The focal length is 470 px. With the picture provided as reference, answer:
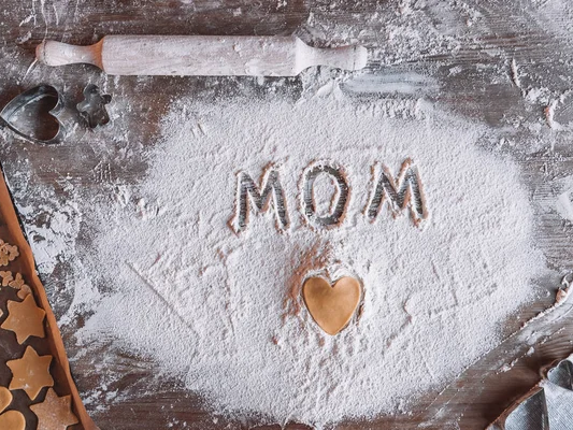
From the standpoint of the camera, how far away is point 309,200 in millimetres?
840

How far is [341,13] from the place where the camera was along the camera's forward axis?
0.83 meters

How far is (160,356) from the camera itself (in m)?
0.85

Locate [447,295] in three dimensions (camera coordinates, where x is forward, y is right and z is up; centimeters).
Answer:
(84, 28, -14)

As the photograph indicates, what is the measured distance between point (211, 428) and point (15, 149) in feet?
2.00

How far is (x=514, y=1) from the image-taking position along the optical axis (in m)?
0.82

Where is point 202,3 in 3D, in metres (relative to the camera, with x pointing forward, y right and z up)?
(0.83, -0.15, 0.37)

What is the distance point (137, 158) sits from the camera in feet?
2.75

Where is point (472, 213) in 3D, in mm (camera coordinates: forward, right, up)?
(835, 326, 3)

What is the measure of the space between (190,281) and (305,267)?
8.1 inches

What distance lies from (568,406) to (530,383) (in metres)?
0.07

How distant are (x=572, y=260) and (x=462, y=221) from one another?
0.21 m

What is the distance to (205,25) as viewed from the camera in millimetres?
824

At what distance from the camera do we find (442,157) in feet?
2.73

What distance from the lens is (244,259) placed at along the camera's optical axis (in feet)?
2.75

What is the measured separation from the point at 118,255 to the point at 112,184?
0.42 feet

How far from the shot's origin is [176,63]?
771 millimetres

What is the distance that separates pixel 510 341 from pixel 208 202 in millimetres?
589
